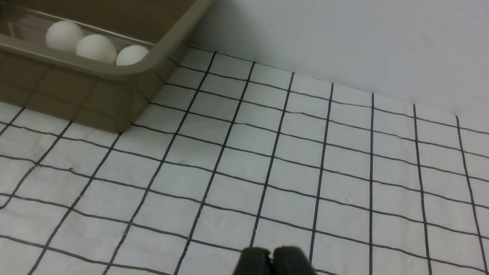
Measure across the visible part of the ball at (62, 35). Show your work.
Physical span ≈ 3.4 cm
Endpoints: (47, 32), (80, 39)
Apparent span = sqrt((80 - 47)^2 + (39 - 32)^2) = 34 px
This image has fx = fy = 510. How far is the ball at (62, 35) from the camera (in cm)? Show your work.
Depth = focal length * physical span / apparent span = 510 * 3.4 / 34 = 51.0 cm
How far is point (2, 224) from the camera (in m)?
0.385
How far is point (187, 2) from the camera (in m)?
0.567
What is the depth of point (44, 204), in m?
0.404
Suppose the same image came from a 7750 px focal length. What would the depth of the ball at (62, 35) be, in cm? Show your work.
Depth = focal length * physical span / apparent span = 7750 * 3.4 / 34 = 775.0 cm
